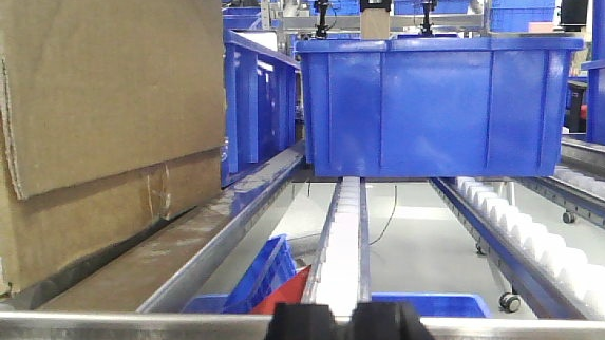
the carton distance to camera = 12.1 in.
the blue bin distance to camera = 26.1 in.
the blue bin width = 6.9 in.
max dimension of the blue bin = 13.0 in.
